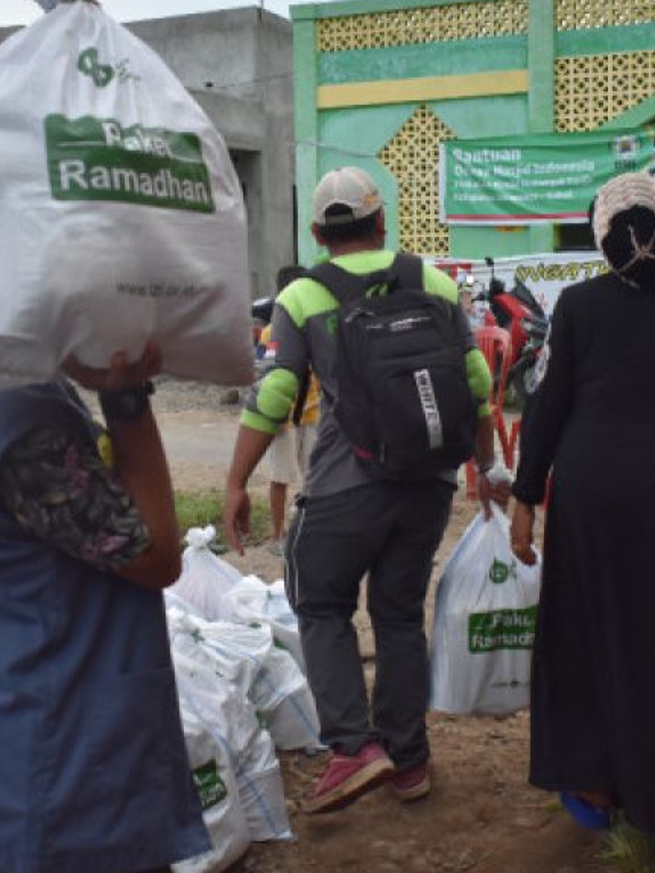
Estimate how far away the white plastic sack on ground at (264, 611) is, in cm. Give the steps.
Edges: (225, 595), (301, 647)
Actual span: about 30.4 cm
Span in the image = sqrt((301 - 225)^2 + (647 - 595)^2) = 92 px
Focal length: about 1390 px
Distance from the camera = focal length * actual span / span in the image = 1390 * 30.4 / 92 = 459.3 cm
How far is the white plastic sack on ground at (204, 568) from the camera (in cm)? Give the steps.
Edges: (214, 529), (187, 612)
Actual span: about 29.7 cm
Span in the image = sqrt((214 - 187)^2 + (612 - 529)^2) = 87 px
Distance from the camera = focal length * actual span / span in the image = 1390 * 29.7 / 87 = 474.5 cm
